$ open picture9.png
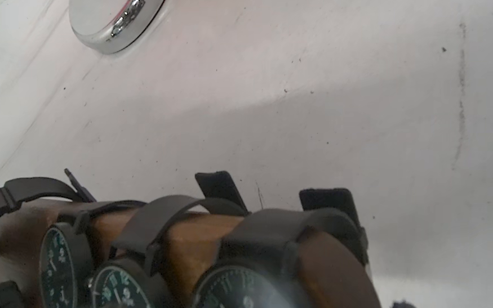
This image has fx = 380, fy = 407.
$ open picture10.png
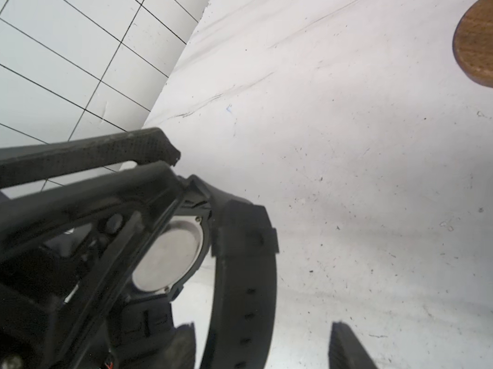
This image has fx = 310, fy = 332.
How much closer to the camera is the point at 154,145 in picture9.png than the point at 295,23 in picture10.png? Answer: 12.2 cm
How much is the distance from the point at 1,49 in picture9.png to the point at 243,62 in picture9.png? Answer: 49.4 cm
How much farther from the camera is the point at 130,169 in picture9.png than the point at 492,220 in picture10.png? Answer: 10.1 cm
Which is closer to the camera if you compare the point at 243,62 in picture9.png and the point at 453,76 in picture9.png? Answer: the point at 453,76 in picture9.png
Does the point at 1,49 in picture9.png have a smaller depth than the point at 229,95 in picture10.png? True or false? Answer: false
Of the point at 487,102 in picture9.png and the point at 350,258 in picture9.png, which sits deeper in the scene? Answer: the point at 487,102 in picture9.png
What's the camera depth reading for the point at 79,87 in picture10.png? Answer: 59.9 cm
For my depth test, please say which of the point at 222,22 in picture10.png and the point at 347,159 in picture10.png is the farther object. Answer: the point at 222,22 in picture10.png
